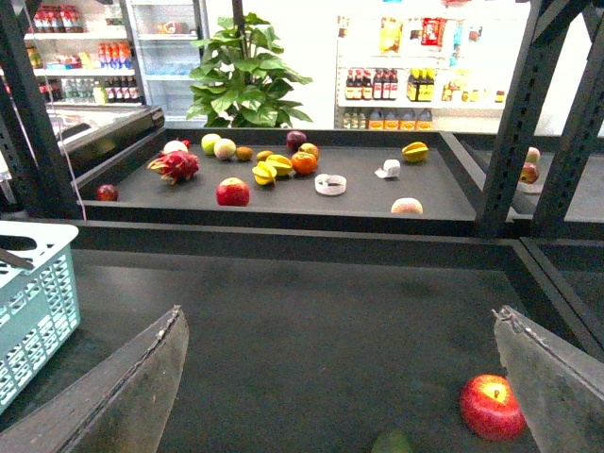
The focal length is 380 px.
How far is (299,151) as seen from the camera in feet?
4.36

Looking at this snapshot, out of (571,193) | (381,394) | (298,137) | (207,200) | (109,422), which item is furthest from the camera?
(298,137)

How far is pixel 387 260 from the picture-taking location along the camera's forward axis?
818 millimetres

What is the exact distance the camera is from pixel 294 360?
611 mm

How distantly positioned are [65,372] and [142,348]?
2.094 feet

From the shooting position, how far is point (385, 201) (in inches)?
42.87

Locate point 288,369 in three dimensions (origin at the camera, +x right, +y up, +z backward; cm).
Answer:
(-2.2, -22.0, -59.6)

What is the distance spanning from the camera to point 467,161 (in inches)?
47.05

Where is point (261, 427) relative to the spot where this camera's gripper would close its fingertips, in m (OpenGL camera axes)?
(-0.064, -0.248, -0.415)

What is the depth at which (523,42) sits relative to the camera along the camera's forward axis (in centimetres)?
63.8

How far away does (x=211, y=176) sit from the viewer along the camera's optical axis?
49.63 inches

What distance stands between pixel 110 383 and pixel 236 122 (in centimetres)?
237.3

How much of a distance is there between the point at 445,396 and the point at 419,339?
4.49 inches

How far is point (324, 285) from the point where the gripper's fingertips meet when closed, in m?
0.68

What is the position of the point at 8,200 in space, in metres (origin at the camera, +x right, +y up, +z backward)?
(-0.749, 0.078, -0.949)

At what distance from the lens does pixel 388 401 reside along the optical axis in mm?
546

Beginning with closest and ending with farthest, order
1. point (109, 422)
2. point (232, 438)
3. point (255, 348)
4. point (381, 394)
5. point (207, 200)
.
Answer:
point (109, 422)
point (232, 438)
point (381, 394)
point (255, 348)
point (207, 200)

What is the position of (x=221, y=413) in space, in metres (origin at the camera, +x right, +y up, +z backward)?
(-0.115, -0.261, -0.532)

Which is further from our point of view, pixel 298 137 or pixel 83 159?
pixel 298 137

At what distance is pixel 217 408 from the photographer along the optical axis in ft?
1.77

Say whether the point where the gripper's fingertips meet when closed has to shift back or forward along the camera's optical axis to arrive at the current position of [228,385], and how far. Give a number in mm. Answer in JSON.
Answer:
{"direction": "forward", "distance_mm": 471}

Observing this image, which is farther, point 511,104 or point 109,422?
point 511,104

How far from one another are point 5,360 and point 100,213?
0.52 metres

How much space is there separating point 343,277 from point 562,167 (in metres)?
0.49

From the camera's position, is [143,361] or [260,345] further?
[260,345]

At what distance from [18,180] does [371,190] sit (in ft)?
3.02

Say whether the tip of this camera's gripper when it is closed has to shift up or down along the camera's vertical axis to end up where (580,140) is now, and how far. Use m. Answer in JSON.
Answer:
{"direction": "up", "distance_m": 0.195}
